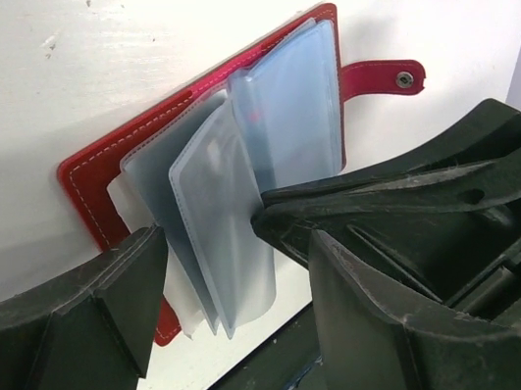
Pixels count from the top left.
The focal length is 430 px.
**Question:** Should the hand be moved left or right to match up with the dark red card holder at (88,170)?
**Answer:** Should be left.

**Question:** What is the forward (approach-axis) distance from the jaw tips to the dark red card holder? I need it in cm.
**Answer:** Roughly 1.3 centimeters ahead of the tips.

